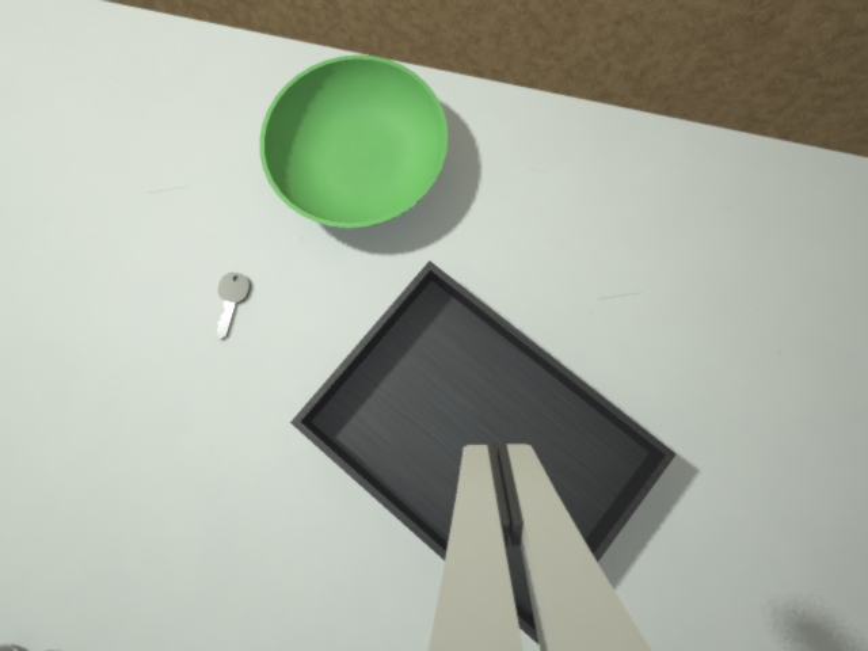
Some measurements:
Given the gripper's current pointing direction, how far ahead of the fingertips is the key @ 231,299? 20.3 cm
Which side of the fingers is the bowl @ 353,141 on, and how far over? left: 6.4 cm
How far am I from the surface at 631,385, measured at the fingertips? 21.3 cm
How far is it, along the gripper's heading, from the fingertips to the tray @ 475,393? 15.8 cm
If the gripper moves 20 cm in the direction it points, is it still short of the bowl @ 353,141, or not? yes
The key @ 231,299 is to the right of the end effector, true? no
